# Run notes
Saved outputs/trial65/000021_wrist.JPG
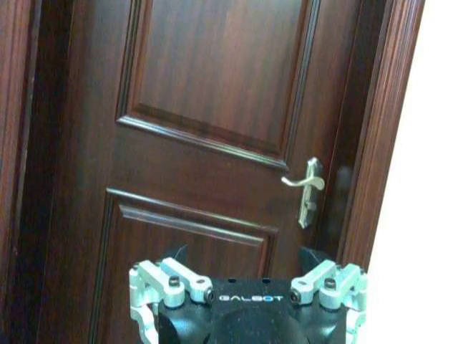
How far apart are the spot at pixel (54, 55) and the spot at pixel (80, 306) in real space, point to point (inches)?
17.4 in

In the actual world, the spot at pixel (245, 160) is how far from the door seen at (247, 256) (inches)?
7.6 in

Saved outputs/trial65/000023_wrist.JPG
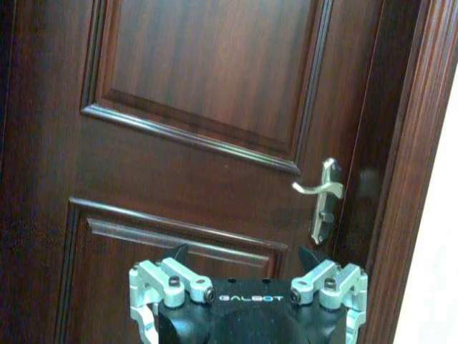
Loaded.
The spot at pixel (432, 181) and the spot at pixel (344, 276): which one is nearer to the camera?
The spot at pixel (344, 276)

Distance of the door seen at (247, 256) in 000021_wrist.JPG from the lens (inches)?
24.5 in

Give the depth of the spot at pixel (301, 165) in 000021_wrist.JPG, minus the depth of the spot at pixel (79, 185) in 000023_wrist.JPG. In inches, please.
7.1 in

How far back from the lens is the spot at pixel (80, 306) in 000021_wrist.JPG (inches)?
22.8 in

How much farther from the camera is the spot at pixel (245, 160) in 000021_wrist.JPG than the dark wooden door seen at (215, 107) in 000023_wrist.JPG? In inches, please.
5.3 in

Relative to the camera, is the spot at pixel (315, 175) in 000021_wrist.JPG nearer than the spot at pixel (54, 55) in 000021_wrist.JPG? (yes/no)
No

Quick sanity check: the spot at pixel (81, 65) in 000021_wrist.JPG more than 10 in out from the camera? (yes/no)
Yes

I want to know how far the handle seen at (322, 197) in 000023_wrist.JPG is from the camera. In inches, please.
19.6 in

